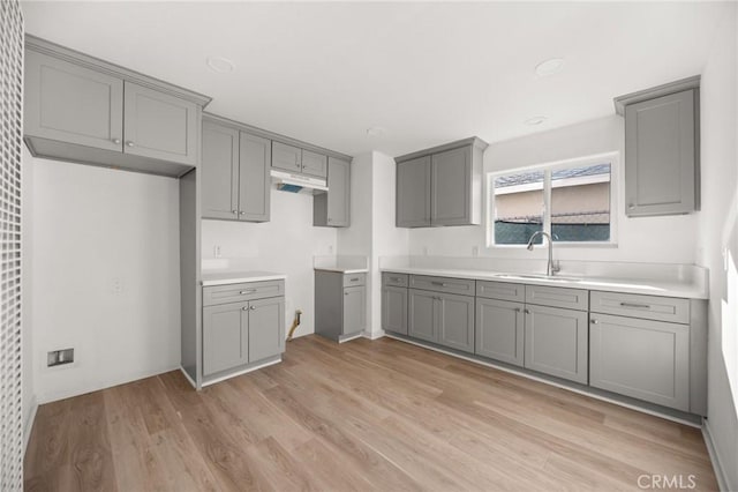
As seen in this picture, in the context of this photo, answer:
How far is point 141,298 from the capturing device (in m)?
2.75

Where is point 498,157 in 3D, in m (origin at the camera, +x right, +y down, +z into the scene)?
(1.50, -1.02, 3.62)

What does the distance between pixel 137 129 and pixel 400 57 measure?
75.7 inches

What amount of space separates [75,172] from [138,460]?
2134 millimetres

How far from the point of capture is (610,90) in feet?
7.82

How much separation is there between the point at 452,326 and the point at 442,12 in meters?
2.72

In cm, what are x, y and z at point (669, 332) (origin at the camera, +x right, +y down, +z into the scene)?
(202, 58, 210)

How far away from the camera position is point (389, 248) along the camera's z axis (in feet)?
13.8

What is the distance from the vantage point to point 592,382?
7.93 feet

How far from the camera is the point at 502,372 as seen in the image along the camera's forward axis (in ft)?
9.59

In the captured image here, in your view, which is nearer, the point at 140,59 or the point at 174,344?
the point at 140,59

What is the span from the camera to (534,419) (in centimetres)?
213

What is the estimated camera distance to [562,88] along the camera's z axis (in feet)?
7.74

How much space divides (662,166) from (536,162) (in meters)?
1.11

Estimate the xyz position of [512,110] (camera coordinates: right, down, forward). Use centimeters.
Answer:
(127, -120, 276)

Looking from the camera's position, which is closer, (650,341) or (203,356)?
(650,341)

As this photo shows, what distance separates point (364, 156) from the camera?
13.4 feet

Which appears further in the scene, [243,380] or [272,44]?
[243,380]

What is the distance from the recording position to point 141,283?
2.75m

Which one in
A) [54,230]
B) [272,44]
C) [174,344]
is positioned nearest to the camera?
[272,44]

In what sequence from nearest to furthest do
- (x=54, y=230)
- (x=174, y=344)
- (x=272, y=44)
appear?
(x=272, y=44) < (x=54, y=230) < (x=174, y=344)

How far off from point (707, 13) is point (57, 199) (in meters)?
4.24

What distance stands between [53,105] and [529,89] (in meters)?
3.23
